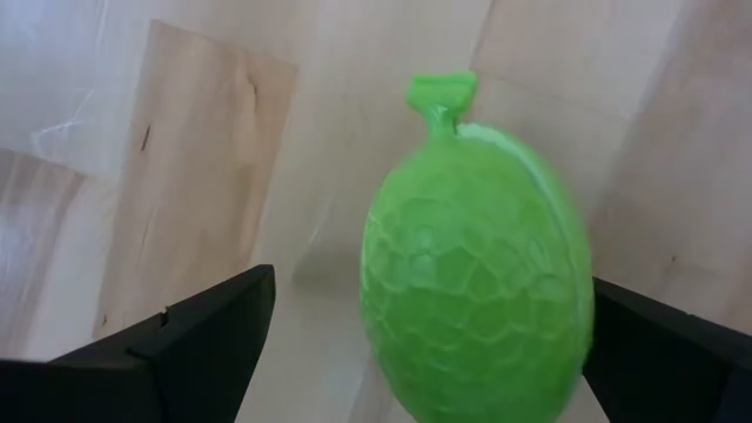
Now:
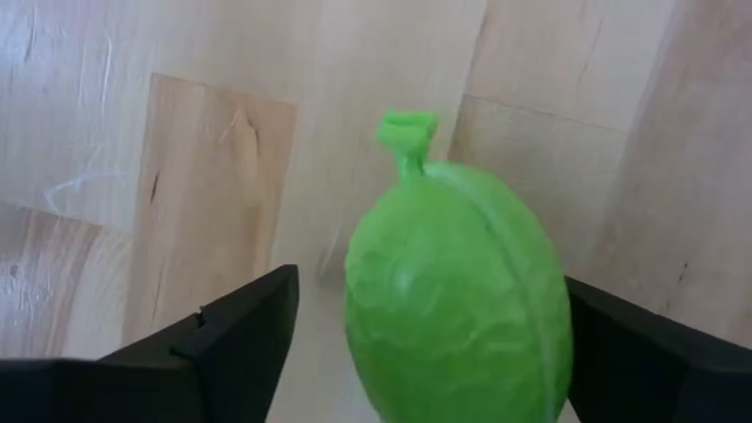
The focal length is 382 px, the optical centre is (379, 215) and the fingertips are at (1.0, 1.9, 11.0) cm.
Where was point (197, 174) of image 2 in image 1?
[192, 127]
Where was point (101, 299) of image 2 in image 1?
[83, 249]
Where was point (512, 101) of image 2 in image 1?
[517, 81]
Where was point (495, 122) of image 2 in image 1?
[499, 100]
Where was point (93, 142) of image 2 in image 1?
[85, 86]
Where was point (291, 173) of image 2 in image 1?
[288, 135]
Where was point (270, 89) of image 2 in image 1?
[272, 48]
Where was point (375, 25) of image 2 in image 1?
out of view
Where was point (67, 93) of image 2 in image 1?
[62, 33]
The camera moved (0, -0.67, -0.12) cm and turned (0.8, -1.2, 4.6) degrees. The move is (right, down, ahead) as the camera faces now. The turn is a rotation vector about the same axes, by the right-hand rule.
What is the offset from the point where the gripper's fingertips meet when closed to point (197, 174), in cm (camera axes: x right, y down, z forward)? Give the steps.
In image 1: (192, 127)
Lens distortion: small
Without the rotation = (192, 127) rotated by (-0.8, 1.2, -4.6) degrees = (196, 148)
Disparity in y = 148 - 174 = -26 px
Pixels from centre = 148 - 215 = -67 px
Depth = (focal length * move down - pixels from centre * move ahead) / disparity = (382 * (-0.67) - (-67) * (-0.12)) / (-26) = (-255.94 - 8.04) / (-26) = -263.98 / (-26) = 10.2 cm
Right of the camera = (x - centre x) * depth / focal length = (197 - 379) * 10.2 / 382 = -4.9 cm
Down from the camera = (y - centre y) * depth / focal length = (174 - 215) * 10.2 / 382 = -1.1 cm
Offset = (right, down, depth) - fingertips = (-4.9, -1.1, 10.2) - (1.0, 1.9, 11.0) = (-5.9, -3.0, -0.8) cm
Would closing now pinch that exact spot? no
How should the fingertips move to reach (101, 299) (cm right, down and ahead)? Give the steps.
In image 1: (83, 249)
Lens distortion: small
Without the rotation = (83, 249) rotated by (-0.8, 1.2, -4.6) degrees = (99, 277)
Disparity in y = 277 - 299 = -22 px
Pixels from centre = 277 - 215 = 62 px
Depth = (focal length * move down - pixels from centre * move ahead) / disparity = (382 * (-0.67) - 62 * (-0.12)) / (-22) = (-255.94 - (-7.44)) / (-22) = -248.5 / (-22) = 11.3 cm
Right of the camera = (x - centre x) * depth / focal length = (101 - 379) * 11.3 / 382 = -8.2 cm
Down from the camera = (y - centre y) * depth / focal length = (299 - 215) * 11.3 / 382 = 2.5 cm
Offset = (right, down, depth) - fingertips = (-8.2, 2.5, 11.3) - (1.0, 1.9, 11.0) = (-9.2, 0.6, 0.3) cm
Would closing now pinch that exact spot? no
